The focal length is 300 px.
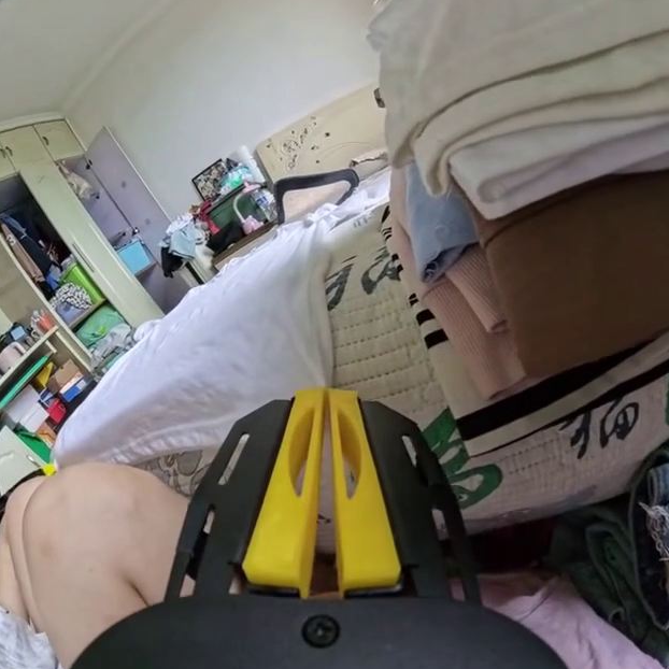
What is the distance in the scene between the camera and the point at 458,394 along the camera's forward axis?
0.577 feet

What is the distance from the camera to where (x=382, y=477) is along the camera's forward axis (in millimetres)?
75

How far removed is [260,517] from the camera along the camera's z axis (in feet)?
0.21

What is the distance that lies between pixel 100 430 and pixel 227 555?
452 mm

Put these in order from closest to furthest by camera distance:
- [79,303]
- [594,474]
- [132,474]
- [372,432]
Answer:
[372,432] → [594,474] → [132,474] → [79,303]

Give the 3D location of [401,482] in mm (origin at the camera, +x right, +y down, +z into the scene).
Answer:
(18, 39, 73)

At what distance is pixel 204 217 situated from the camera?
93.64 inches

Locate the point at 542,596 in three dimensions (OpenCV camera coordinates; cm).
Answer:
(22.2, 25.1, 18.8)

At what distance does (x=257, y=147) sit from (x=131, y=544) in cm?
288.4

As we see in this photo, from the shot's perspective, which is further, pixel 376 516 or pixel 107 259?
pixel 107 259

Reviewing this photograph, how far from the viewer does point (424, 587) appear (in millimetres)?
46

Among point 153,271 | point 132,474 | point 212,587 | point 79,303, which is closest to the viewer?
point 212,587

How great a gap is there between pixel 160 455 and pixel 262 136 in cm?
281.4

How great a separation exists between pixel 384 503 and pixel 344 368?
15.6cm

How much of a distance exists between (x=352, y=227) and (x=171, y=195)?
2.98 metres

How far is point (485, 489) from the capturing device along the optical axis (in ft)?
0.64

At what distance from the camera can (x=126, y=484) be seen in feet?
0.76

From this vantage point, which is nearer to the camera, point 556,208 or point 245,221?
point 556,208

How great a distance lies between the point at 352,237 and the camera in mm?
432

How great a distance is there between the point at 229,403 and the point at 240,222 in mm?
2344

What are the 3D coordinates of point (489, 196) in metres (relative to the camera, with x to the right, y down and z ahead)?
(0.058, -0.054, 0.103)

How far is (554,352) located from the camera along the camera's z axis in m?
0.12
